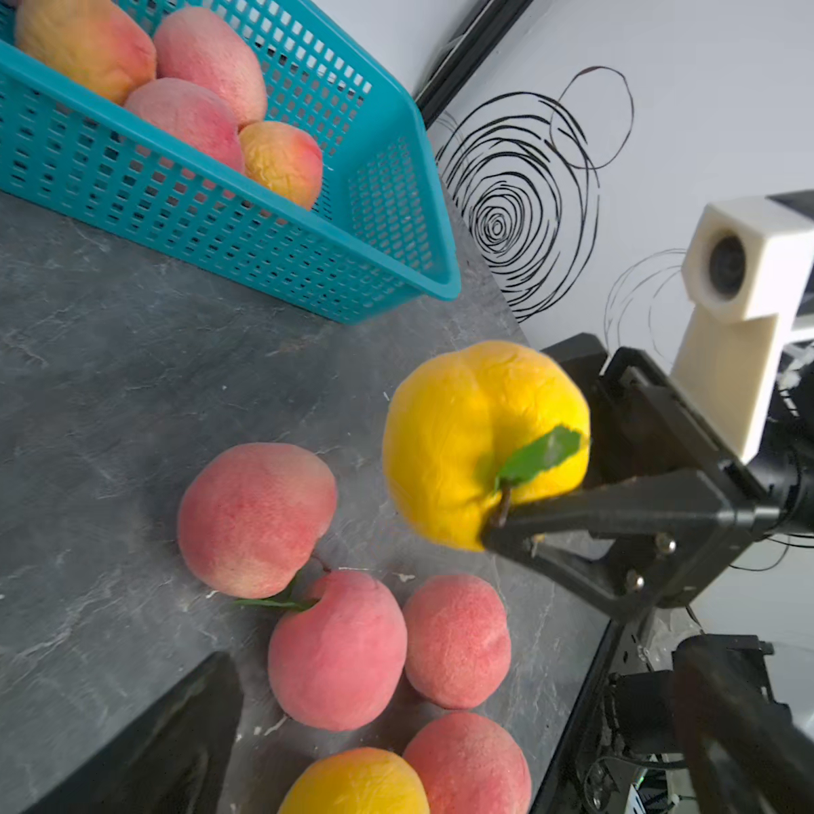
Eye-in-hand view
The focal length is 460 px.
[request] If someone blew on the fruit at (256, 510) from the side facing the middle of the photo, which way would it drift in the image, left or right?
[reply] left
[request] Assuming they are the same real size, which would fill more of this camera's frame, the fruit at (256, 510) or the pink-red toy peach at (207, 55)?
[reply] the fruit
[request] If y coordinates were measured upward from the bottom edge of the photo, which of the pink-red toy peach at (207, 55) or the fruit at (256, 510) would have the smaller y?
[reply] the fruit
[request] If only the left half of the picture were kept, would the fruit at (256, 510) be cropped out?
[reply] no
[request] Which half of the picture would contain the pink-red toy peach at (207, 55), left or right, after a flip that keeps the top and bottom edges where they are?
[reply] right
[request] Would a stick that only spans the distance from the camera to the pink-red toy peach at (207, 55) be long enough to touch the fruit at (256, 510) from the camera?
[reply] yes
